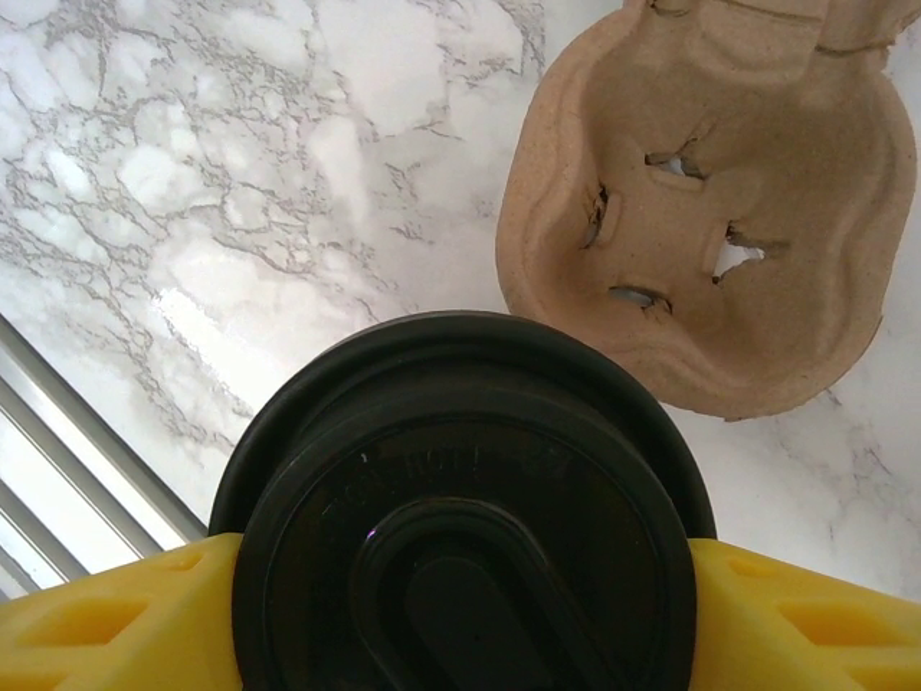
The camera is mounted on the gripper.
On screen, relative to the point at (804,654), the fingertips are higher.
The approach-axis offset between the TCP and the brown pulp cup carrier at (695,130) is 4.6 in.
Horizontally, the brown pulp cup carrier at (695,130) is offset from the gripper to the right.
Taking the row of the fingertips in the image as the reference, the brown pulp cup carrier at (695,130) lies above it.
